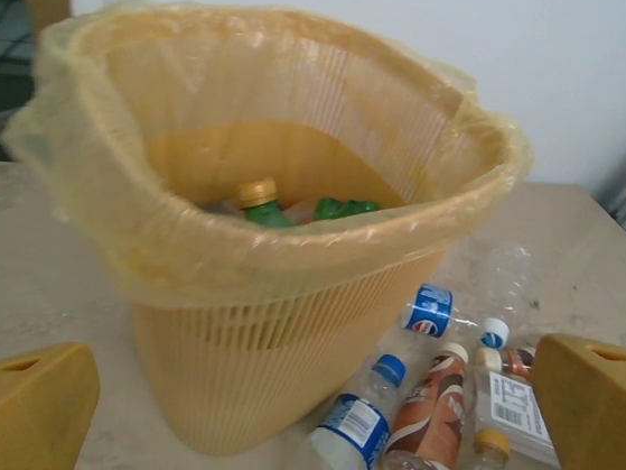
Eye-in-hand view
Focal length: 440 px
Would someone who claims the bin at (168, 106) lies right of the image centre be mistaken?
yes
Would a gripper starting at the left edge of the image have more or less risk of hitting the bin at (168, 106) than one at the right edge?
more
